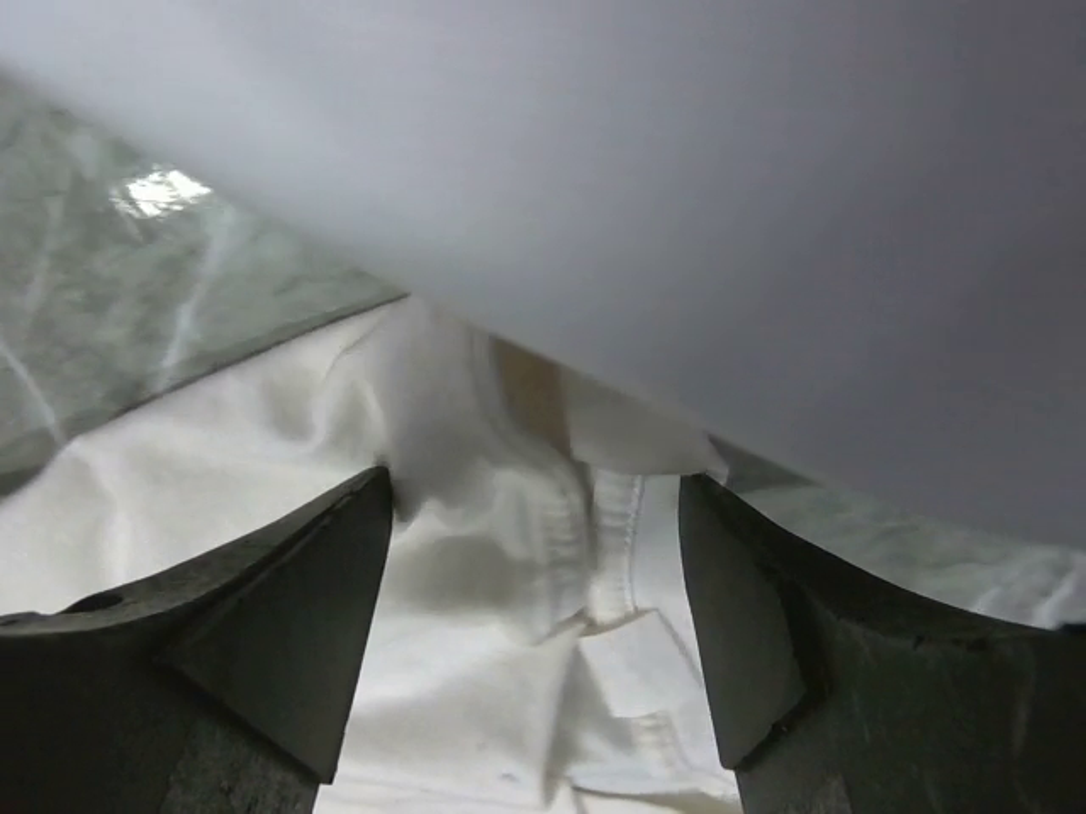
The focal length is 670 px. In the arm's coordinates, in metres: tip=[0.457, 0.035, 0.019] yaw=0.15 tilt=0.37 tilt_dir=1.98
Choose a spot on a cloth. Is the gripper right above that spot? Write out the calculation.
Cloth: pixel (533, 679)
Going straight down, the gripper lands at: (533, 485)
Gap right in the image ≈ -0.001 m
Gap up in the image ≈ -0.061 m
Image right, in the arm's axes = (cos(yaw), sin(yaw)) = (cos(0.15), sin(0.15)) = (0.989, 0.149)
Image up, in the arm's axes = (-sin(yaw), cos(yaw)) = (-0.149, 0.989)
Move = gap right · image right + gap up · image up = -0.001 · (0.989, 0.149) + (-0.061) · (-0.149, 0.989) = (0.008, -0.060) m
Goal = tip + move = (0.457, 0.035) + (0.008, -0.060) = (0.465, -0.025) m
Length of the move = √(0.008² + (-0.060)²) = 0.061 m
Lined up (within 0.02 m)? 0.061 ≥ 0.02, so no
